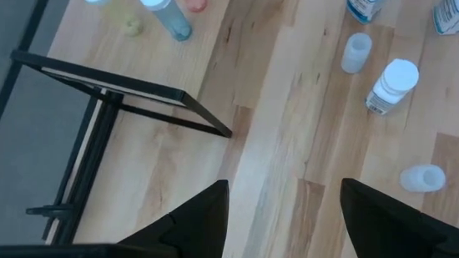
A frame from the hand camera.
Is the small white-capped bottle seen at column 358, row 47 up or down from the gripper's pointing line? up
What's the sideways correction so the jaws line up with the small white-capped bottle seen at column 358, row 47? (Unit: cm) right by 12.0 centimeters
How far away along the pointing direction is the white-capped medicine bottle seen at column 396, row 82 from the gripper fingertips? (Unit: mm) 228 millimeters
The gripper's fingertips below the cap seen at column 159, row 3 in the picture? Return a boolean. true
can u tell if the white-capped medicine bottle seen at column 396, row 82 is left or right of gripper right
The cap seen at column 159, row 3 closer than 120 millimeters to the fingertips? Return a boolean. false
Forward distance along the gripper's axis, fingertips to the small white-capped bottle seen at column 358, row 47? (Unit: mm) 284 millimeters
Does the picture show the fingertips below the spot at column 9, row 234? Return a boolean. false
